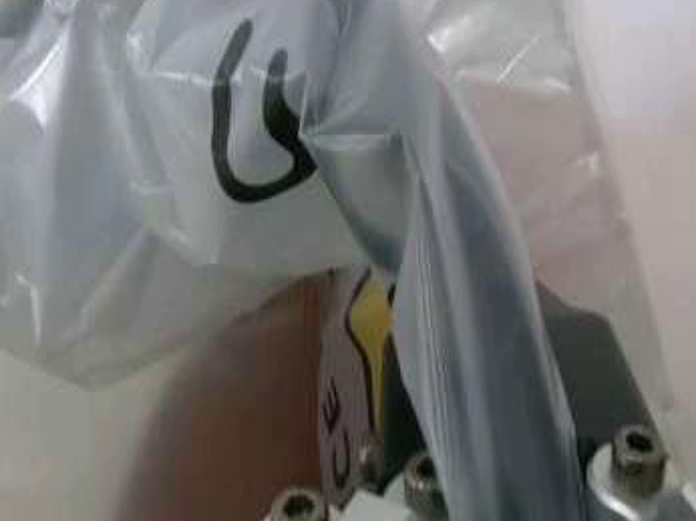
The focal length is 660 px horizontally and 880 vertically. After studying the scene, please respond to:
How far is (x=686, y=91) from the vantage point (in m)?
0.306

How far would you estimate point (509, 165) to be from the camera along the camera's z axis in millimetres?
333

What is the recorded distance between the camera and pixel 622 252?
0.337 m

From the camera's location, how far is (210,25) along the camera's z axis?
10.7 centimetres

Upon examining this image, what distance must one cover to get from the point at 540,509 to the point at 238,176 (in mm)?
60

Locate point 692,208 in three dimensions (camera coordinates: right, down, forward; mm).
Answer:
(178, -20, 321)

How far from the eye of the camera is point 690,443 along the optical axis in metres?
0.359

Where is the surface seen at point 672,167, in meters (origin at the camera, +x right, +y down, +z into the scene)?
(0.166, -0.035, 0.319)

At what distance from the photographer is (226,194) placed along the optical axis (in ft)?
0.362

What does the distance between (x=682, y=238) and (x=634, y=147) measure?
0.148 feet

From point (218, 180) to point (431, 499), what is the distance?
52mm

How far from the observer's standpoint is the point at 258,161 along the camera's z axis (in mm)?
105

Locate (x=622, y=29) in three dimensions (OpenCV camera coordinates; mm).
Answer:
(134, -84, 310)

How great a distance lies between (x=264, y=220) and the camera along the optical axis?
0.113m

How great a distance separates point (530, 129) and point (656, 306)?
4.10 inches

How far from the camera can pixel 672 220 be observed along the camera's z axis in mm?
327

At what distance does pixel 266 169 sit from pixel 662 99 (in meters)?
0.271
